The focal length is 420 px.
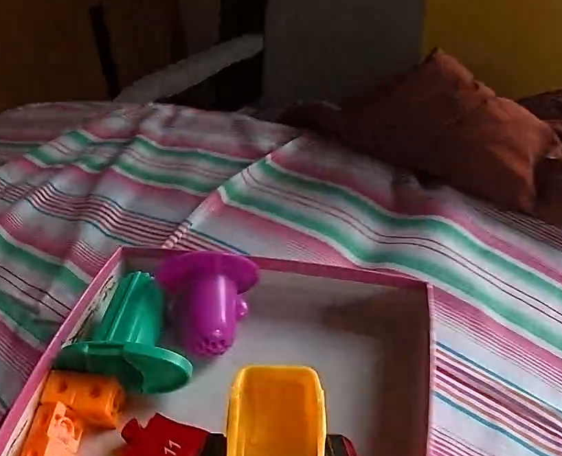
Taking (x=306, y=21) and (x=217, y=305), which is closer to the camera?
(x=217, y=305)

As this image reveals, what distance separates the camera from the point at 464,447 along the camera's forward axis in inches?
6.63

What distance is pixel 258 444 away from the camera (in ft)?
0.31

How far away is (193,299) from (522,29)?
820 millimetres

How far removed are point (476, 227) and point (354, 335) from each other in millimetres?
147

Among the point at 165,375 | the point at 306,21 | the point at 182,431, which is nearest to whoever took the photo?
the point at 182,431

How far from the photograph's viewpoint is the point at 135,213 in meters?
0.34

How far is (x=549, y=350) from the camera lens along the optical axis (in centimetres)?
21.3

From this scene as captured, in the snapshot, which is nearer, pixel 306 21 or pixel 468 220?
pixel 468 220

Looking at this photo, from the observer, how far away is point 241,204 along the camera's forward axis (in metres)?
0.33

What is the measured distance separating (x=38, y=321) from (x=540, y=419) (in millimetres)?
315

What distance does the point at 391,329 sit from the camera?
218 millimetres

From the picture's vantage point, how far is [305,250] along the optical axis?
28.4 centimetres

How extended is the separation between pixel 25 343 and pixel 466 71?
39.4cm

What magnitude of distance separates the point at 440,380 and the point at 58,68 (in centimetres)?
118.4

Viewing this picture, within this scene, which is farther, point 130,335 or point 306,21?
point 306,21

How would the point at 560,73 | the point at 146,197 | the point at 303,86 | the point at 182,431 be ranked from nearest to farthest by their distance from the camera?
the point at 182,431, the point at 146,197, the point at 560,73, the point at 303,86

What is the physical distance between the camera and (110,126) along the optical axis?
503mm

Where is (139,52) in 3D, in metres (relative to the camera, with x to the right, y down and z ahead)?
(-0.436, -0.590, 1.235)

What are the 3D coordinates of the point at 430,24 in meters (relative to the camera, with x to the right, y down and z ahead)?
(0.298, -0.438, 0.766)

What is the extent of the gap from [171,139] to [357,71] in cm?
58.8

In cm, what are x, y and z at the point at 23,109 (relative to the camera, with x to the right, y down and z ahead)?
(-49.5, -26.7, 70.9)

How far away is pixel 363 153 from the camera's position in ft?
1.28
